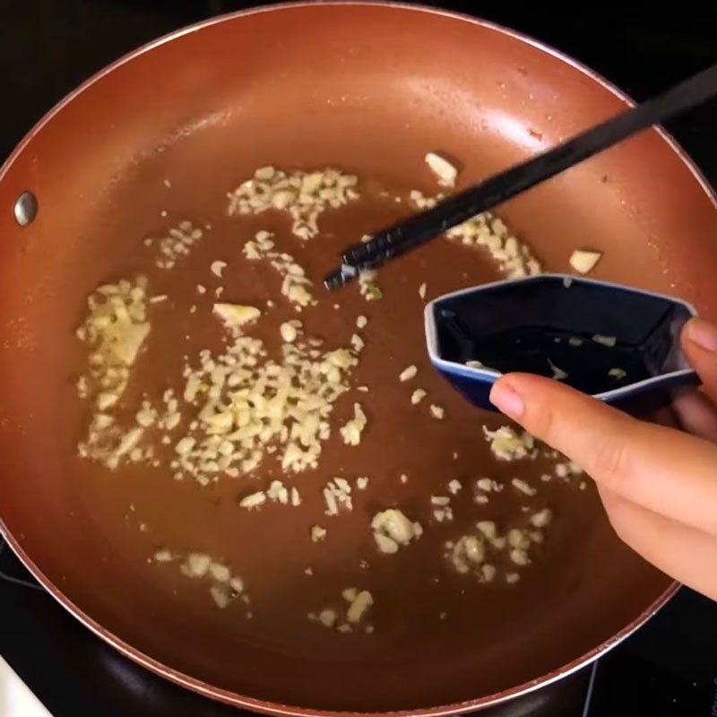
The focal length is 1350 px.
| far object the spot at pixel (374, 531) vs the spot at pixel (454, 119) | spot at pixel (454, 119) |
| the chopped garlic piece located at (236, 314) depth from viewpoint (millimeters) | 502 |
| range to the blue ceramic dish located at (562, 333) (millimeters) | 471 |
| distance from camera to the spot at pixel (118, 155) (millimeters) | 538 |
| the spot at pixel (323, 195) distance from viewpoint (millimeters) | 529 |
